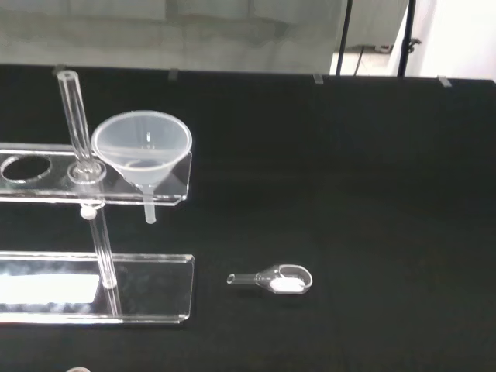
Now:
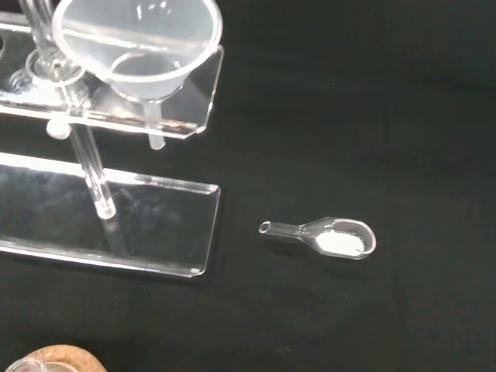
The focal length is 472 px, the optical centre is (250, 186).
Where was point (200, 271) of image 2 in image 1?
[186, 316]
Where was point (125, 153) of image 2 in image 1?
[118, 241]
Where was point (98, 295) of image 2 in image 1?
[109, 343]
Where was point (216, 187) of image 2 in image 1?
[191, 256]
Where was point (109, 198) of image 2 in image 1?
[112, 272]
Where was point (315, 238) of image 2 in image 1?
[269, 282]
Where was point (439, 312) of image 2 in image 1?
[364, 324]
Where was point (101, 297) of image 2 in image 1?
[113, 345]
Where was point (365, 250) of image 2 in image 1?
[305, 285]
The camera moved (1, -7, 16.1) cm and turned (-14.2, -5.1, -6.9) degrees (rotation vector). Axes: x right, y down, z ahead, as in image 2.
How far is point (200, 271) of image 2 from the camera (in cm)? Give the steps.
In image 1: (186, 316)
Lens distortion: small
Without the rotation = (186, 316) rotated by (14.2, 5.1, 6.9) degrees = (222, 190)
Disparity in y = 190 - 271 = -81 px
Pixels from centre = 190 - 186 = 4 px
Depth = (focal length * move down - pixels from centre * move ahead) / disparity = (472 * (-7) - 4 * 16.1) / (-81) = (-3304 - 64.4) / (-81) = -3368.4 / (-81) = 41.6 cm
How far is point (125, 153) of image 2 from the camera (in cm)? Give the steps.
In image 1: (118, 241)
Lens distortion: small
Without the rotation = (118, 241) rotated by (14.2, 5.1, 6.9) degrees = (163, 110)
Disparity in y = 110 - 153 = -43 px
Pixels from centre = 110 - 186 = -76 px
Depth = (focal length * move down - pixels from centre * move ahead) / disparity = (472 * (-7) - (-76) * 16.1) / (-43) = (-3304 - (-1223.6)) / (-43) = -2080.4 / (-43) = 48.4 cm
